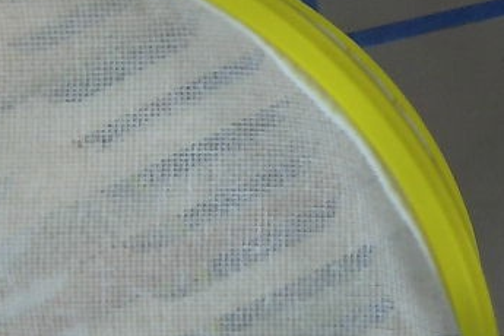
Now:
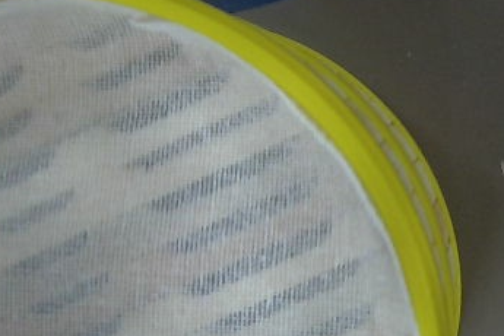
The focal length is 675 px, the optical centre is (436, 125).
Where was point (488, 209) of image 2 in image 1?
hidden
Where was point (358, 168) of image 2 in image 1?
moved
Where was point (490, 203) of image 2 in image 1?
hidden
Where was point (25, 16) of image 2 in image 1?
out of view
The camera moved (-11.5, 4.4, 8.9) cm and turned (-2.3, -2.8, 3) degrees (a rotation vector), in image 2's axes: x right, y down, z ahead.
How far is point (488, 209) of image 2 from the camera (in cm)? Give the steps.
In image 1: hidden, so can't triangulate
Depth ≈ 28.8 cm
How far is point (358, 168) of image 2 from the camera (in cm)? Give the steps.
In image 1: it moved, so can't triangulate
Depth ≈ 16.7 cm
